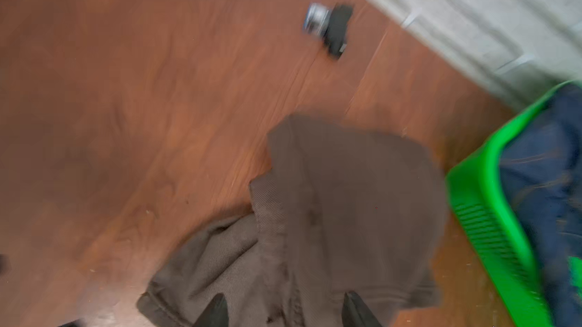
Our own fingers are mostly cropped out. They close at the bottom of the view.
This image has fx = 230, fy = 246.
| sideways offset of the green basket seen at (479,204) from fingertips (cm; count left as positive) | -23.8 |
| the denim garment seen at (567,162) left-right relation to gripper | right |
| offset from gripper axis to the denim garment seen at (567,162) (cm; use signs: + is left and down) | (-32.8, 2.4) |
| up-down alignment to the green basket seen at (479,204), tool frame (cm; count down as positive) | 7.6 |
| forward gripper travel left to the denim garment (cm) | 19.5 |
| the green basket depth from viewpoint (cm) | 29.7 |
